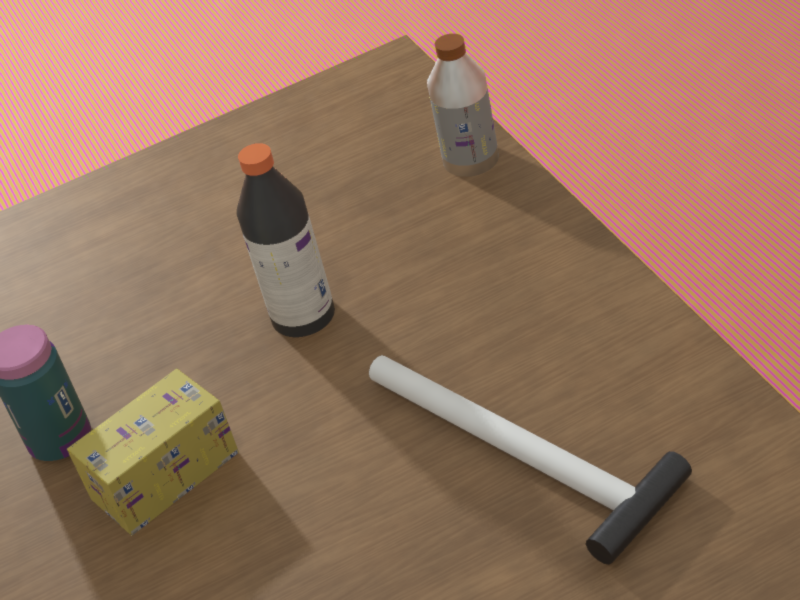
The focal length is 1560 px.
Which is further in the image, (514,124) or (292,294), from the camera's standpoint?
(514,124)

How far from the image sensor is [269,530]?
4.382 ft

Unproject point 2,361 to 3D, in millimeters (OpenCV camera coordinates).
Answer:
(-349, 54, 1365)

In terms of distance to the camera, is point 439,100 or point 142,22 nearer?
point 439,100

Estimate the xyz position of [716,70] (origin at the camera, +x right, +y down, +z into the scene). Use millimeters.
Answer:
(564, -409, 2773)

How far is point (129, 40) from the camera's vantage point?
3202 millimetres

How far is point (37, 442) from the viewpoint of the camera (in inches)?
55.85

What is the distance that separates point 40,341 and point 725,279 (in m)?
1.30

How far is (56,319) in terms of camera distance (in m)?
1.59

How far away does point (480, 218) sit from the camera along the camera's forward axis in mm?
1588

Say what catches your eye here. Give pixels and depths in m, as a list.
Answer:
- hammer [549,459]: 1.307 m
- bottle [461,110]: 1.584 m

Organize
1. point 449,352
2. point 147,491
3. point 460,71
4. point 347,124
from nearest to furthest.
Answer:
point 147,491 → point 449,352 → point 460,71 → point 347,124

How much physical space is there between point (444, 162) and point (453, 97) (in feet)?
0.32

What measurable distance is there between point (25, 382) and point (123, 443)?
10.7 centimetres

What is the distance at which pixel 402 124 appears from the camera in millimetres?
1730

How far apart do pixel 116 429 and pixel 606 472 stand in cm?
42.5

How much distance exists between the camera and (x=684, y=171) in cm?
258.5

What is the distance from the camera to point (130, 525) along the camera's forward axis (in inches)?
53.19
